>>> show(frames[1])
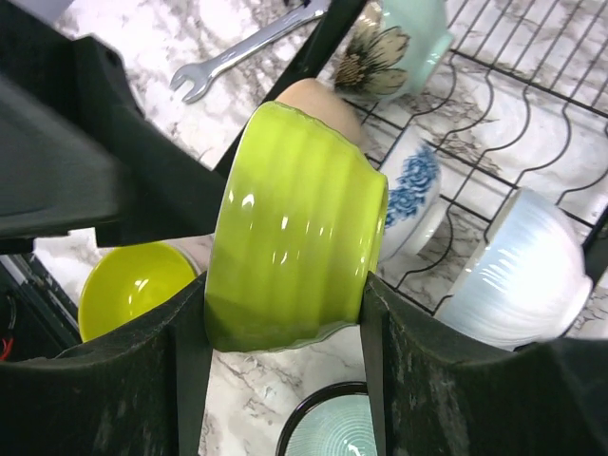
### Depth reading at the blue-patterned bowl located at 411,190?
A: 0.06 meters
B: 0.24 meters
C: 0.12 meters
B

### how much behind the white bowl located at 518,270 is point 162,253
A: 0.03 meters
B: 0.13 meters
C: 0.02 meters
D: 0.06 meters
B

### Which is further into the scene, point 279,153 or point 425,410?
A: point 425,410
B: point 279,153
B

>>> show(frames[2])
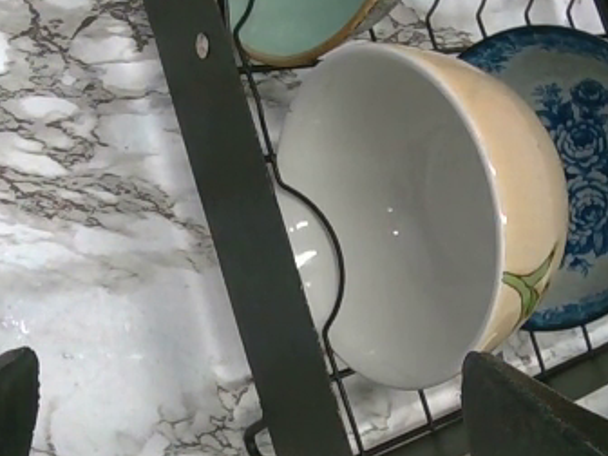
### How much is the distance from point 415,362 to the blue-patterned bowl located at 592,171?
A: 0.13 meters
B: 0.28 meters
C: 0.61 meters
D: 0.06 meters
A

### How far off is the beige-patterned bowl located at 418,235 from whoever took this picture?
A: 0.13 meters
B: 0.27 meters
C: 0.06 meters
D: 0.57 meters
B

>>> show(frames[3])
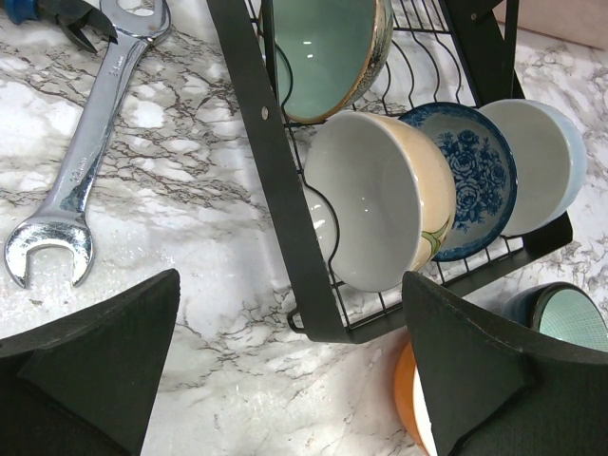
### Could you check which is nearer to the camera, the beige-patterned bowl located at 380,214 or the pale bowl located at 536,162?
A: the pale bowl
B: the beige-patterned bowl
B

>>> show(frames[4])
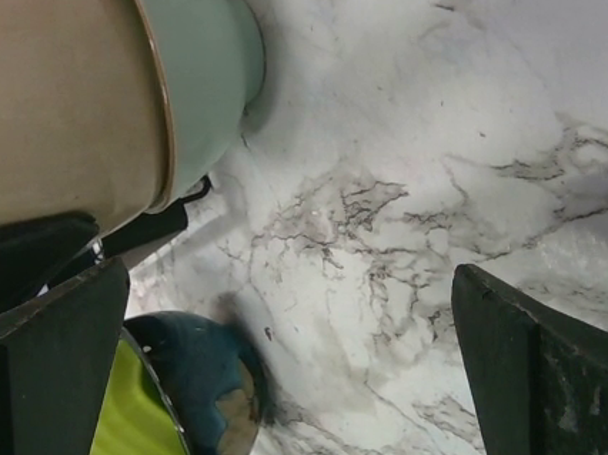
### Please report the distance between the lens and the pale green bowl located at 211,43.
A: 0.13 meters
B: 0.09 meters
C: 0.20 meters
C

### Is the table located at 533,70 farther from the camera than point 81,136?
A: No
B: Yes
A

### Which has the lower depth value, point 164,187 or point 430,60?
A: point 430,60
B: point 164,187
A

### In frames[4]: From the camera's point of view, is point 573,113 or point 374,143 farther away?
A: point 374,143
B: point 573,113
A

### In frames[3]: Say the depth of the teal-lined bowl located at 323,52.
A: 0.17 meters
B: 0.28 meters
B

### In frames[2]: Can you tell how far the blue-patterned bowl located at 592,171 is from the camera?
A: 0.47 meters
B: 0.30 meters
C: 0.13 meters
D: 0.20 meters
B

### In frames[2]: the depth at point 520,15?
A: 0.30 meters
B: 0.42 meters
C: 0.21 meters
B

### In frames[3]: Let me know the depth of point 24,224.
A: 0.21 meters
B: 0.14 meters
A

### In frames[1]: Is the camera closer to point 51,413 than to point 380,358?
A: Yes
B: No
A

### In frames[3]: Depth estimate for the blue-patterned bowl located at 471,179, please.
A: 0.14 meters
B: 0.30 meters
B

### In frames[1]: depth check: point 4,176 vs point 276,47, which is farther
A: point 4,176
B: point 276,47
B

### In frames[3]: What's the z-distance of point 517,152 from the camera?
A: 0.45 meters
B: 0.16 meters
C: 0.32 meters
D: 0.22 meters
C

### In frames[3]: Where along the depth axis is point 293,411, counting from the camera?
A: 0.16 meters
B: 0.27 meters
B

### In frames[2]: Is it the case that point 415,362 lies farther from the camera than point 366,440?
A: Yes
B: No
B

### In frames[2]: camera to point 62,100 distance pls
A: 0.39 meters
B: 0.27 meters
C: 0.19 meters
B

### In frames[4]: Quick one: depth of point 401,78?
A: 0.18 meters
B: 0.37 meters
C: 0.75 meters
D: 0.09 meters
A

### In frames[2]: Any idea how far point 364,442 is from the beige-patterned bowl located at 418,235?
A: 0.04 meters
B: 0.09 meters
B

